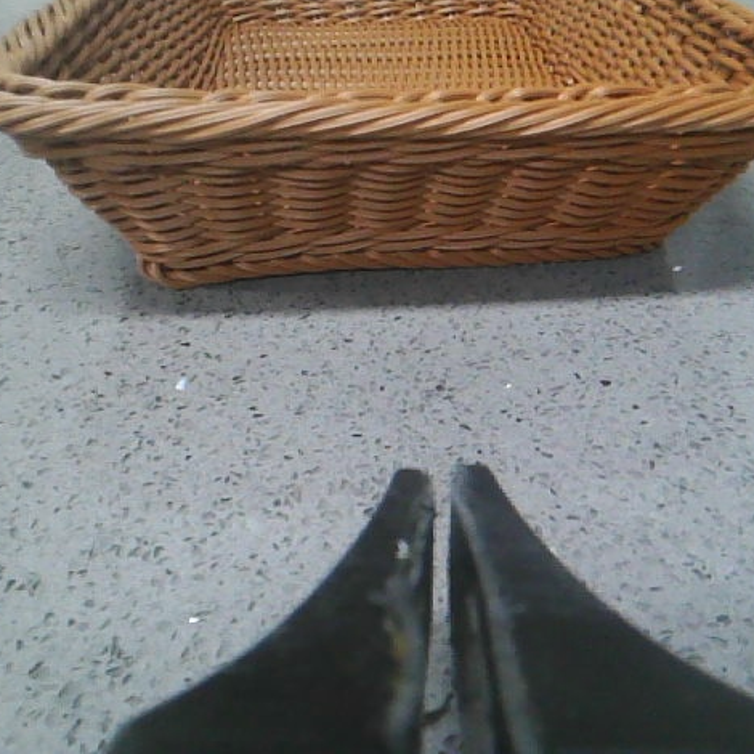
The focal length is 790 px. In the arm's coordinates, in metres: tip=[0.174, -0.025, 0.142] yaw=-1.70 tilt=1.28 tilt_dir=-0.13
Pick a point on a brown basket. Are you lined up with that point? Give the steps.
Brown basket: at (257, 129)
Going straight down, the gripper lands at: (422, 702)
Offset right in the image ~ -0.044 m
Offset up in the image ~ 0.109 m
Image right, in the arm's axes = (cos(yaw), sin(yaw)) = (cos(-1.70), sin(-1.70)) = (-0.129, -0.992)
Image up, in the arm's axes = (-sin(yaw), cos(yaw)) = (0.992, -0.129)
Move = offset right * image right + offset up * image up = -0.044 * (-0.129, -0.992) + 0.109 * (0.992, -0.129) = (0.114, 0.030) m
Target = tip + move = (0.174, -0.025) + (0.114, 0.030) = (0.288, 0.005) m
Distance to move = sqrt(0.114**2 + 0.030**2) = 0.118 m
Lined up (within 0.02 m)? 0.118 >= 0.02, so no
